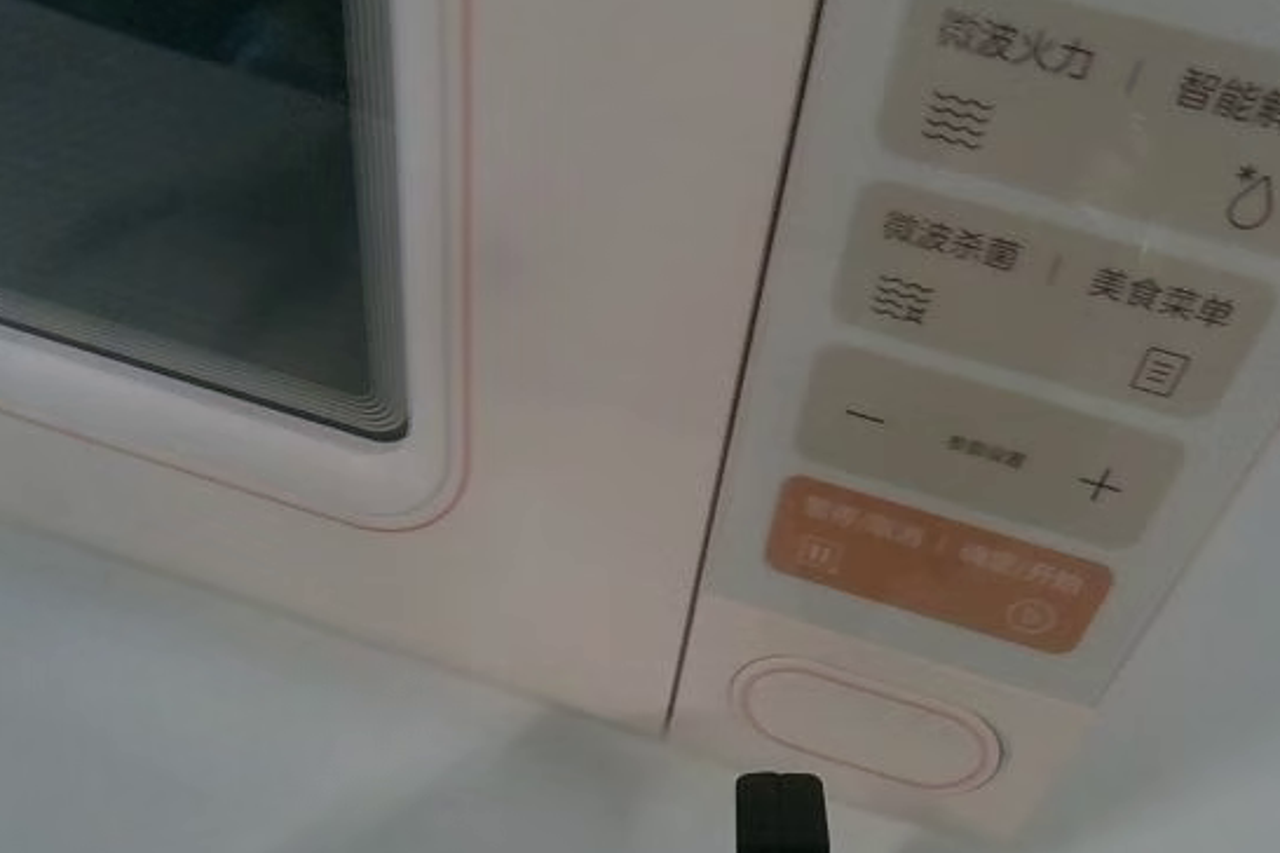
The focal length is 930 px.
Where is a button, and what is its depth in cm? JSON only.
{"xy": [873, 725], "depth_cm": 19.0}
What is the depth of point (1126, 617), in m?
0.159
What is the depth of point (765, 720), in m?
0.198
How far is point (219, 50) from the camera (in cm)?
14.6
